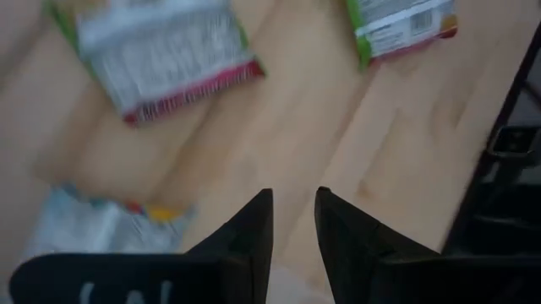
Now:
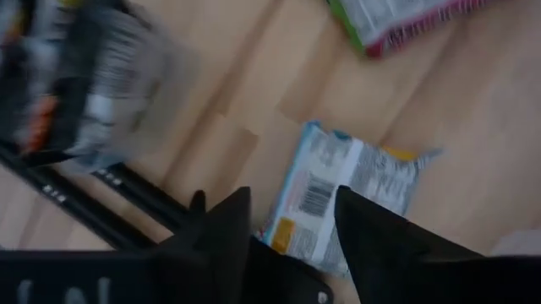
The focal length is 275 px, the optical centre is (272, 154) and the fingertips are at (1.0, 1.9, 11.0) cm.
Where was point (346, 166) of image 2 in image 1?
[100, 234]
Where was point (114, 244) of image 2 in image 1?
out of view
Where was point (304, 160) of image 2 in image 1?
[49, 231]
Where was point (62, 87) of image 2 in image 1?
out of view
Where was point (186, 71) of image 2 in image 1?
out of view
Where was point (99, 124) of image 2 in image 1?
out of view
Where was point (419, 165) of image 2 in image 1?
[177, 225]
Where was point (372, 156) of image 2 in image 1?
[128, 222]
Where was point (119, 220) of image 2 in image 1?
out of view
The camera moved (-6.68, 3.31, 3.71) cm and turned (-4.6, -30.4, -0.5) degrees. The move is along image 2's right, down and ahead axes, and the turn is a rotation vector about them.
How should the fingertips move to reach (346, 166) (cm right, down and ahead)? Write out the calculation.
Same point in image 1: (100, 234)
Lens distortion: small
Corrected for the turn = (100, 234) rotated by (4.6, 30.4, 0.5) degrees = (265, 199)
Shift in x = 265 − 346 = -81 px
Pixels from centre = 265 − 272 = -7 px
Depth = (focal length × move right − pixels from centre × move ahead) / shift = (275 × (-6.68) − (-7) × 3.71) / (-81) = (-1837 − (-25.97)) / (-81) = -1811.03 / (-81) = 22.4 cm
Right of the camera = (x − centre x) × depth / focal length = (346 − 272) × 22.4 / 275 = 6.0 cm
Down from the camera = (y − centre y) × depth / focal length = (166 − 154) × 22.4 / 275 = 1.0 cm
Offset = (right, down, depth) − fingertips = (6.0, 1.0, 22.4) − (1.0, 1.9, 11.0) = (5.0, -0.9, 11.4) cm
Between the fingers? no
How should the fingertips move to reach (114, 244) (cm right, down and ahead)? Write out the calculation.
Same point in image 1: out of view, so can't triangulate
Depth ≈ 27.4 cm
Right of the camera ≈ -15.9 cm
Down from the camera ≈ 9.1 cm
Offset = (right, down, depth) − fingertips = (-15.9, 9.1, 27.4) − (1.0, 1.9, 11.0) = (-16.9, 7.2, 16.4) cm
Between the fingers? no
